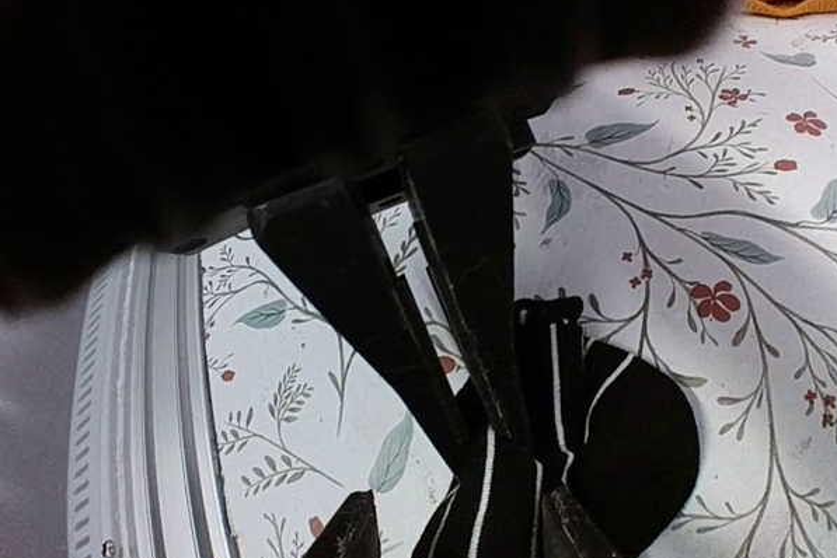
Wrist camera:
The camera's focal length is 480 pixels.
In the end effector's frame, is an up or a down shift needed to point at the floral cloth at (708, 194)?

The gripper should go up.

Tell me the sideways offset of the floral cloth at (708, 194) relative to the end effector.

Just about 9.2 centimeters right.

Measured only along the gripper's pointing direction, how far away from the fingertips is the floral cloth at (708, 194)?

About 8.7 centimeters, forward only.

